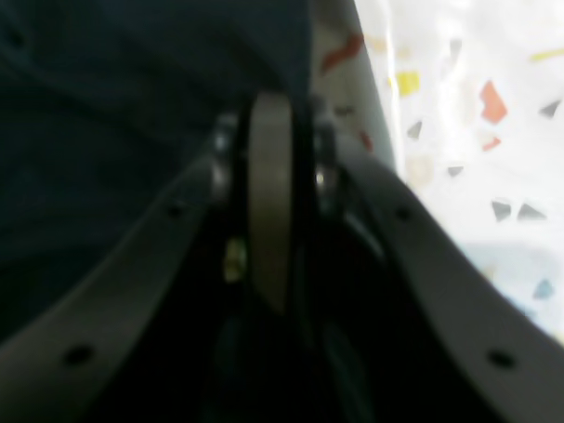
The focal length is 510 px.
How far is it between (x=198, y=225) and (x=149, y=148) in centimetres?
12.5

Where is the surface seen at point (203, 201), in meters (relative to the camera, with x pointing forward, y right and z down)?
(0.089, -0.014, -0.002)

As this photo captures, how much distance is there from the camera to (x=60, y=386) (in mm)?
54

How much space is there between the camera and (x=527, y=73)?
0.180m

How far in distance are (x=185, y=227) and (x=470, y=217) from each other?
138mm

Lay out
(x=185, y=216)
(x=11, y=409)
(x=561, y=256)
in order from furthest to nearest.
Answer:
(x=561, y=256) → (x=185, y=216) → (x=11, y=409)

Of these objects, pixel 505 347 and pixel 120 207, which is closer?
pixel 505 347

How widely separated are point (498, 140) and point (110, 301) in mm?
160

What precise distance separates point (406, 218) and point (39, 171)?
0.177 m

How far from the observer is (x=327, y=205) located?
0.094 metres

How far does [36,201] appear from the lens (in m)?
0.214

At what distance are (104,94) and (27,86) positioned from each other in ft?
0.114

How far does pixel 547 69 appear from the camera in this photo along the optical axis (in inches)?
7.02

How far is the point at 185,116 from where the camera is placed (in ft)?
0.621

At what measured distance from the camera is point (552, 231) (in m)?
0.183

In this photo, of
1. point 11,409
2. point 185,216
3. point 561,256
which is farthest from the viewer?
point 561,256

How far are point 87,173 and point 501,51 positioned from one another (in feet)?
0.549

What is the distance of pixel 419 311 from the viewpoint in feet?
0.219

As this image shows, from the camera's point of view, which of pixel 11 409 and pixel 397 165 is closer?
pixel 11 409

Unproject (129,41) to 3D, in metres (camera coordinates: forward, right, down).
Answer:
(0.186, -0.057, -0.063)

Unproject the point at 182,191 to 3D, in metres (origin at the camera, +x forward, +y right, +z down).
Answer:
(0.092, -0.018, -0.004)

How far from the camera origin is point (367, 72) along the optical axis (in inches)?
7.74
